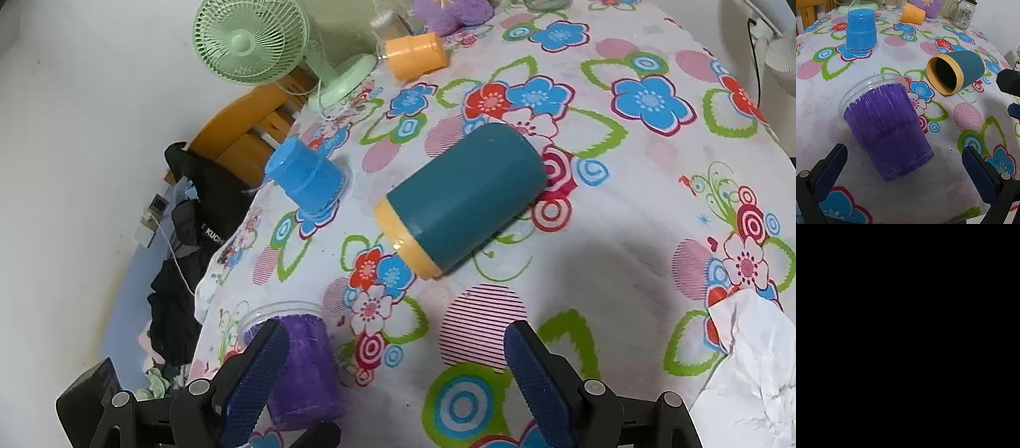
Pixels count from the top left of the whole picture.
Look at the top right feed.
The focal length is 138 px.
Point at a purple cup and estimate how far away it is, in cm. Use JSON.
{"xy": [889, 130], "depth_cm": 10.7}
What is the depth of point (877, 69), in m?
0.230
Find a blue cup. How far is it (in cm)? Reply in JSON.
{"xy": [861, 31], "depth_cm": 22.0}
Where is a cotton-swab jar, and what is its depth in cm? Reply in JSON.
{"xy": [892, 1], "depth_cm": 47.5}
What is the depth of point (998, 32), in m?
0.573
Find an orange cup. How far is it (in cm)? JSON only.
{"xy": [912, 14], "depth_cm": 35.8}
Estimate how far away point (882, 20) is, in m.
0.384
